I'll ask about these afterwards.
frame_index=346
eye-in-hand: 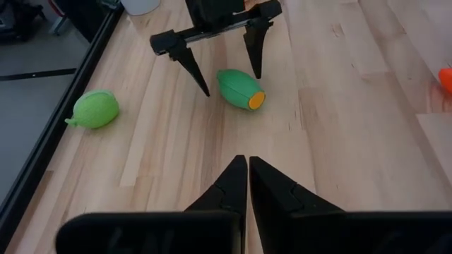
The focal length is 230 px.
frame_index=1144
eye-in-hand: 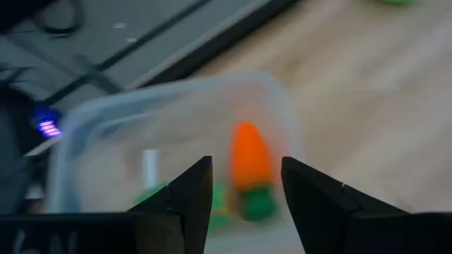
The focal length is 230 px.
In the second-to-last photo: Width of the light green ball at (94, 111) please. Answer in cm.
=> ~7.0 cm.
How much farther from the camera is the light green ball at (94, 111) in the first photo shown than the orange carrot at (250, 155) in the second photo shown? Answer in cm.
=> 14.8 cm.
